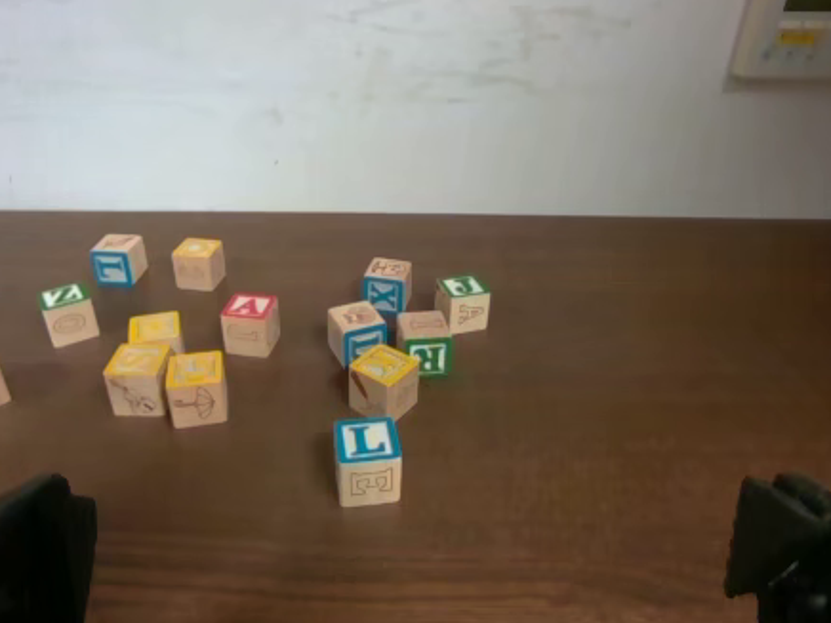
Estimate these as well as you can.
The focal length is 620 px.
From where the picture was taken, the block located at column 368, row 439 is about 30.4 centimeters away.
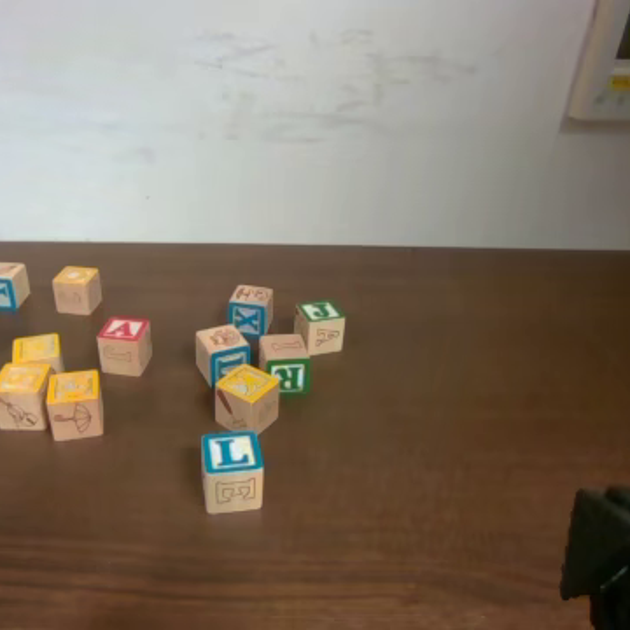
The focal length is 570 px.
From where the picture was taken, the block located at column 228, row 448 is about 30.6 centimeters away.
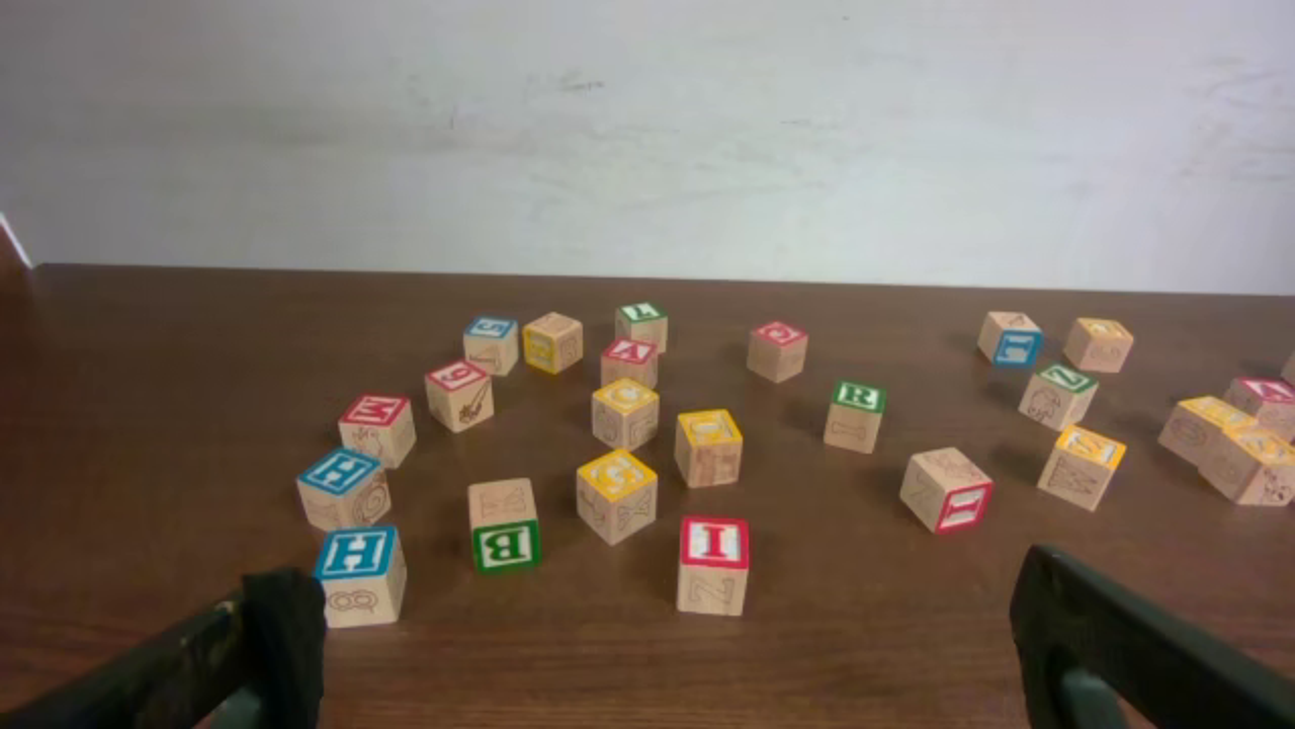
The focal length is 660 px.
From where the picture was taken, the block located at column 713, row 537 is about 29.4 centimeters away.
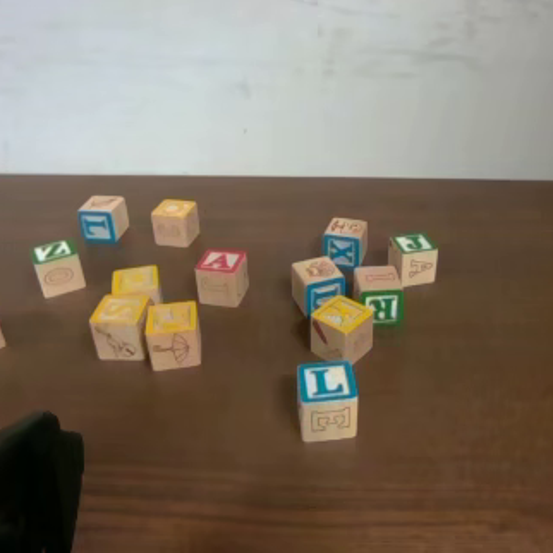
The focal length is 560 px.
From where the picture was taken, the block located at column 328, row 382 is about 30.4 centimeters away.
